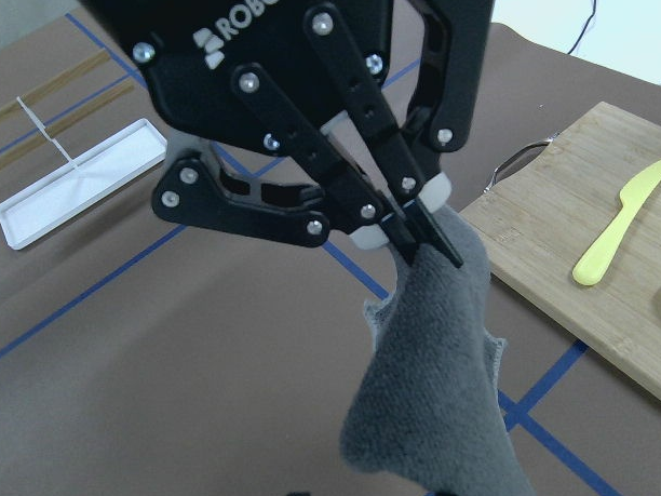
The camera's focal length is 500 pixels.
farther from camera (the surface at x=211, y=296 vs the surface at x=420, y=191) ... The surface at x=211, y=296.
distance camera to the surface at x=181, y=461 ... 16.6 inches.
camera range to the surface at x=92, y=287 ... 22.4 inches.
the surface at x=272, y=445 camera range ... 16.2 inches.
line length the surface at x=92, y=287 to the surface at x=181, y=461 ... 9.7 inches.
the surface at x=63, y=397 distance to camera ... 19.2 inches.
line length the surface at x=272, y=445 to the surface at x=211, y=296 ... 6.9 inches.
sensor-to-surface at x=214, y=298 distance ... 20.4 inches.
